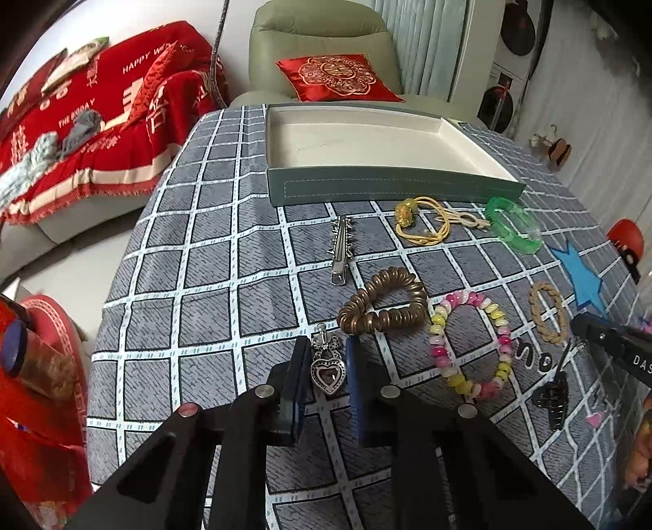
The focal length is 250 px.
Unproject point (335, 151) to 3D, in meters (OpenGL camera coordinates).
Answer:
(0.008, 0.145, -0.259)

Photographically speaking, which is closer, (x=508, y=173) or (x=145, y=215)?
(x=145, y=215)

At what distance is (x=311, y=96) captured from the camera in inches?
28.67

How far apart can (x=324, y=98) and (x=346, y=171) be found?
0.771 m

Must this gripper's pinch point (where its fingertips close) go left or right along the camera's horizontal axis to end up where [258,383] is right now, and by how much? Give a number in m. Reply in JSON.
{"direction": "left", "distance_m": 0.036}

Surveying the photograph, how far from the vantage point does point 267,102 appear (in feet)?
1.968

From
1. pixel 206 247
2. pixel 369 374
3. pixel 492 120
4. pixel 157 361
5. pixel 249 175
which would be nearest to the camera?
pixel 369 374

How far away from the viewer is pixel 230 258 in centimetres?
16.4

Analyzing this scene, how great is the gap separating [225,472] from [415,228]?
0.652 feet

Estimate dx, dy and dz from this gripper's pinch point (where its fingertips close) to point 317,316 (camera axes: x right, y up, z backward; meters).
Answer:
(-0.006, 0.013, -0.011)

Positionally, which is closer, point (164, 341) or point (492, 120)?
point (164, 341)

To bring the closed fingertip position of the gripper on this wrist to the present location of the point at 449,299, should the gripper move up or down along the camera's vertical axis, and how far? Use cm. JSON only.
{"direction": "up", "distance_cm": 2.2}

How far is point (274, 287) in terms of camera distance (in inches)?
5.92

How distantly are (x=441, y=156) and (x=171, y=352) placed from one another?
0.363 m

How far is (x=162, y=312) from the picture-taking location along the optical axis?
133 millimetres

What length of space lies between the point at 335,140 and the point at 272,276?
0.702ft

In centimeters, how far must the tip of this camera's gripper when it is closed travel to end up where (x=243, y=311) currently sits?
5.4

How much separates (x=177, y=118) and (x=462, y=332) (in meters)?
0.917

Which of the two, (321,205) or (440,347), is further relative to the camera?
(321,205)

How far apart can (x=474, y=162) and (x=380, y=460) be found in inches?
14.80

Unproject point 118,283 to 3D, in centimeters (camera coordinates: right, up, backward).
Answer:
(-15.6, -0.3, -13.9)

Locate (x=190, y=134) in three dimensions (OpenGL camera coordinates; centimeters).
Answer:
(-21.3, 22.2, -29.7)

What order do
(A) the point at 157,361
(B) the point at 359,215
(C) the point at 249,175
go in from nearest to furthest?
(A) the point at 157,361 → (B) the point at 359,215 → (C) the point at 249,175

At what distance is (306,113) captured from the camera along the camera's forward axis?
0.309 m

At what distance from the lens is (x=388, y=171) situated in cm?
18.9

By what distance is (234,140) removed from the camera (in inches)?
10.85

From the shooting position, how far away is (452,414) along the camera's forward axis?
66 mm
